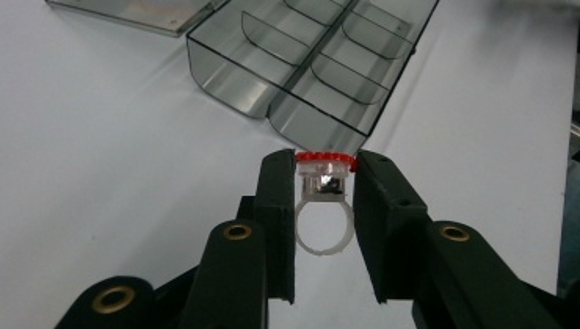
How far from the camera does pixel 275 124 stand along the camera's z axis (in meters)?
0.223

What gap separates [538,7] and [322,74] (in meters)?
0.298

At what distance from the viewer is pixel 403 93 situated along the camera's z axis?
0.901ft

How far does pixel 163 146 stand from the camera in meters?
0.214

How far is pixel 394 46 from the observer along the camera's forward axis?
0.882ft

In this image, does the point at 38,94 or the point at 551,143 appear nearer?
the point at 38,94

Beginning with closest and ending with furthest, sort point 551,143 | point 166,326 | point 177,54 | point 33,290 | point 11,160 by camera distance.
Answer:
point 166,326 → point 33,290 → point 11,160 → point 177,54 → point 551,143

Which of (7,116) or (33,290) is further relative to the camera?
(7,116)

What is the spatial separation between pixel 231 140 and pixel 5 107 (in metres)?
0.136

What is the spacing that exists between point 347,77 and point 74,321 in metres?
0.243

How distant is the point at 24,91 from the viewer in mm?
213

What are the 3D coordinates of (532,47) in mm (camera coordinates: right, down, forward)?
(245, -118, 336)

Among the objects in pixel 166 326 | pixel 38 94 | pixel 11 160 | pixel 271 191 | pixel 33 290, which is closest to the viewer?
pixel 166 326

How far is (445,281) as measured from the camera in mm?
61

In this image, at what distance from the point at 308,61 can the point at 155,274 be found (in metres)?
0.171

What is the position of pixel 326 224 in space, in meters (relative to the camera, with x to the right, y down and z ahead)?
(0.023, 0.037, 0.212)

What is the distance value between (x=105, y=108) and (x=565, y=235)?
458mm

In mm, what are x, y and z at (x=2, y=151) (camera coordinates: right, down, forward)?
(-164, -8, 194)

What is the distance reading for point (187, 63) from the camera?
24.6cm

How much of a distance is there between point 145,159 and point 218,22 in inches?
3.95

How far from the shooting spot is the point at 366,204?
0.094m

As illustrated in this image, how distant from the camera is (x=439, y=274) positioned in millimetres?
64
